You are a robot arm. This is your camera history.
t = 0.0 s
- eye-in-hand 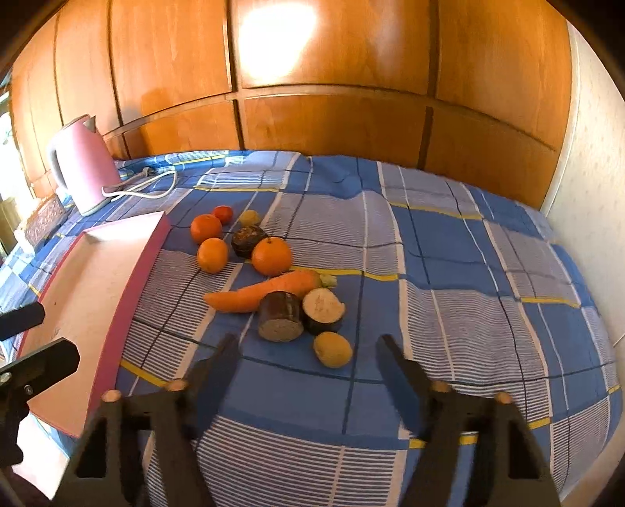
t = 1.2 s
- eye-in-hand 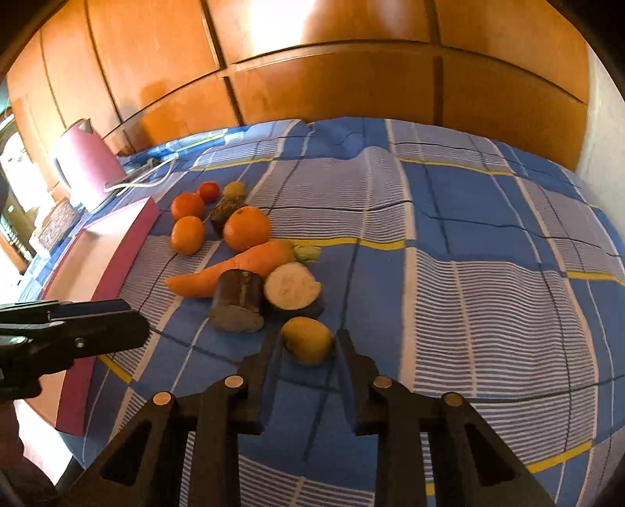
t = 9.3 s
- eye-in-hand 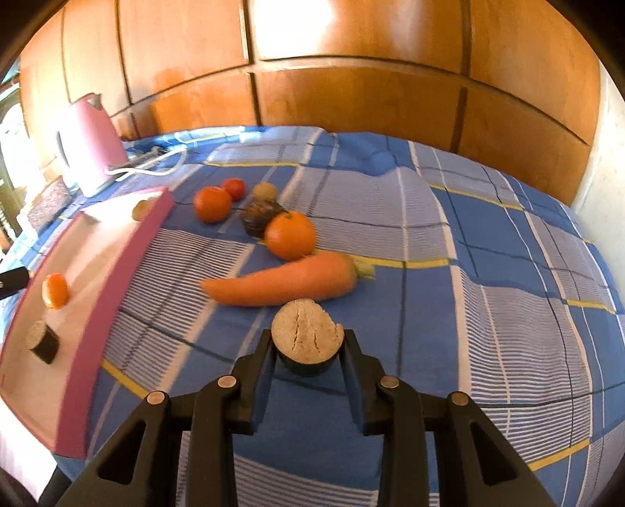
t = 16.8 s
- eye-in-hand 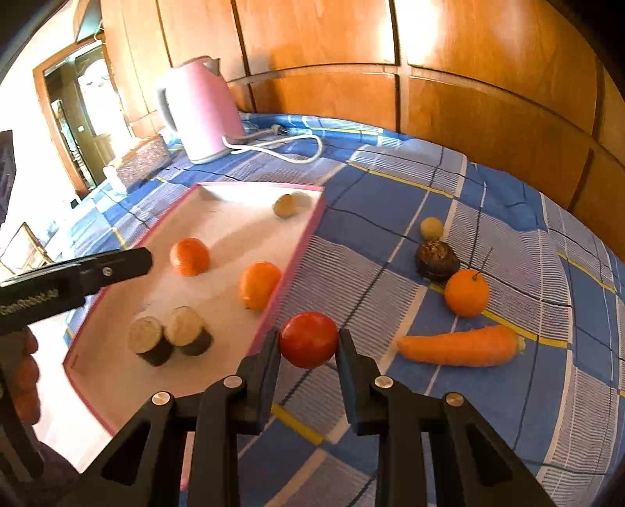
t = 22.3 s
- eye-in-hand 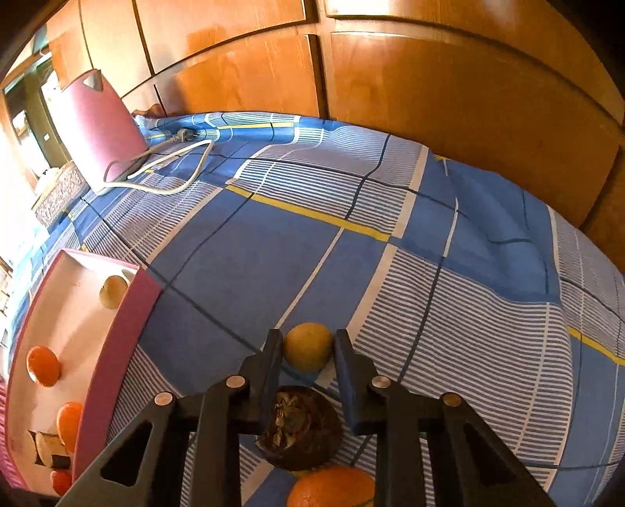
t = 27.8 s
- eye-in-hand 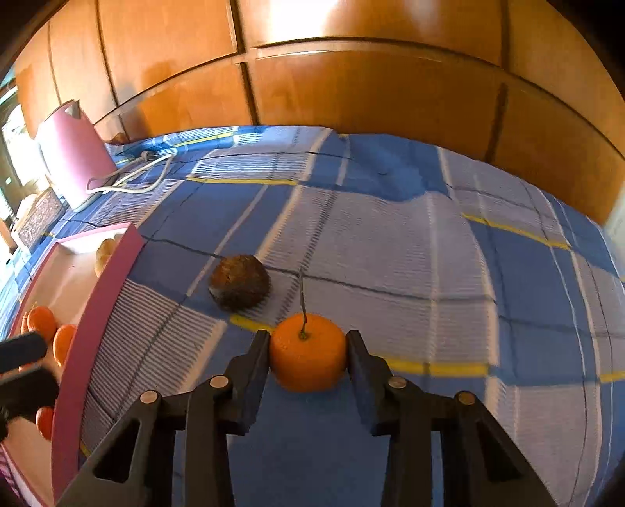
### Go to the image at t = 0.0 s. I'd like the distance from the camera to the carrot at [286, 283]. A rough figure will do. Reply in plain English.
The depth is 20 centimetres.

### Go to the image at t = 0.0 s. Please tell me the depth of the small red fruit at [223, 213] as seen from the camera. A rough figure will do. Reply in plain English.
Approximately 30 centimetres.

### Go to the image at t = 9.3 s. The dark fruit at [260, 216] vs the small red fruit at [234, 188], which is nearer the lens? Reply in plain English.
Going with the dark fruit.

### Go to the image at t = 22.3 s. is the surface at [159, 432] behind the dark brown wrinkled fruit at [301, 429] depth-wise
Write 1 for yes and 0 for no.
0

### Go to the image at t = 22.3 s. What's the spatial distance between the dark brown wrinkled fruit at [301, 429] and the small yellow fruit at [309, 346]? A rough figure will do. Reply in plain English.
Estimated: 4 centimetres.

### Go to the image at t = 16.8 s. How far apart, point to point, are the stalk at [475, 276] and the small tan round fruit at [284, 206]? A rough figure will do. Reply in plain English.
Estimated: 20 centimetres.

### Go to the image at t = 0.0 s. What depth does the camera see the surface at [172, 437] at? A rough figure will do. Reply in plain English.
The camera is 5 centimetres from the surface at [172, 437].

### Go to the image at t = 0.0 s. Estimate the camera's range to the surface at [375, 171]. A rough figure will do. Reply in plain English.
I'd say 39 centimetres.

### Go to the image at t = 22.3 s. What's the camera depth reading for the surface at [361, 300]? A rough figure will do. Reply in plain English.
Its depth is about 14 centimetres.

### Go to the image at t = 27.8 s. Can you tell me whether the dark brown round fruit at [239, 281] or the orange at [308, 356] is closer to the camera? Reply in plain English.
The orange sits closer.

